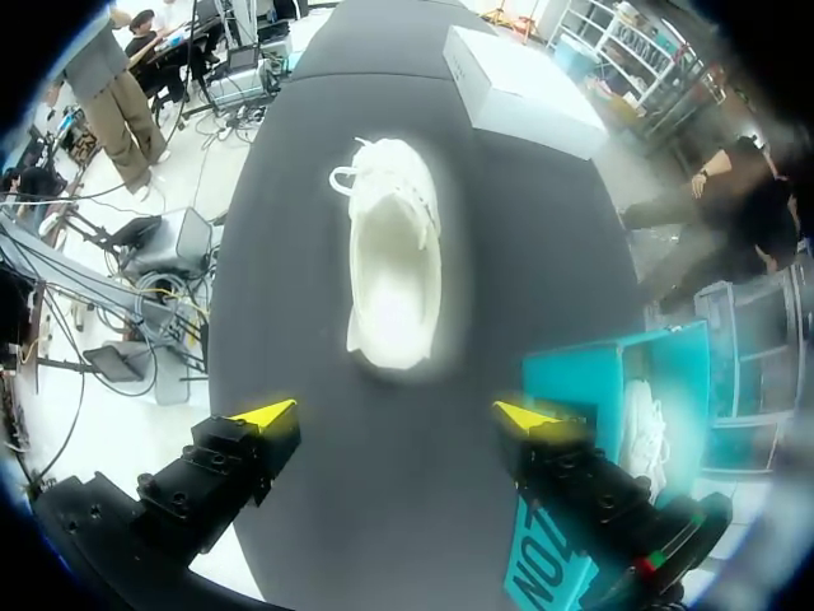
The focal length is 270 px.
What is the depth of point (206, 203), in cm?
110.3
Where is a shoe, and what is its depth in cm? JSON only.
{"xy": [394, 204], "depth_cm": 20.5}
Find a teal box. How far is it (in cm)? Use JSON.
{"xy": [583, 376], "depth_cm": 19.6}
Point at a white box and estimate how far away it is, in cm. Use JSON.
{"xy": [515, 92], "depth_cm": 29.9}
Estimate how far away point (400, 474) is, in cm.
26.8
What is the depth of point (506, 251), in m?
0.34
